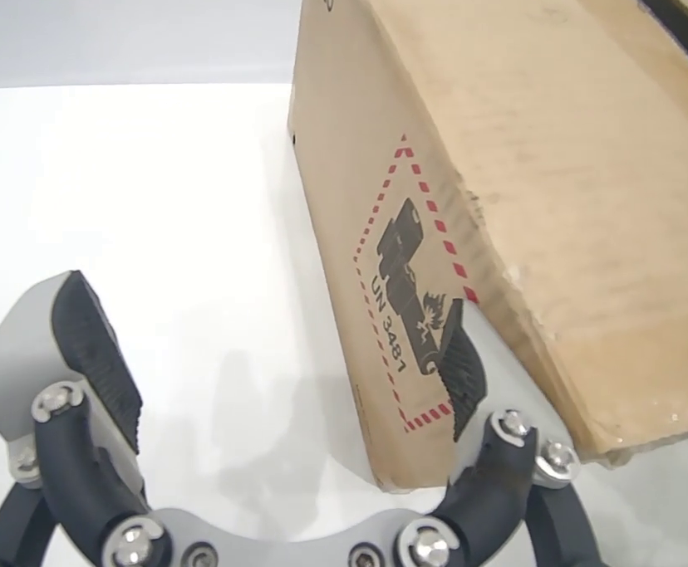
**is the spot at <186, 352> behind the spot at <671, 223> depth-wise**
Yes.

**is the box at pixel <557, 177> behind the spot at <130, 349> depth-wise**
No.

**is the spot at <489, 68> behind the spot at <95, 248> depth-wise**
No.

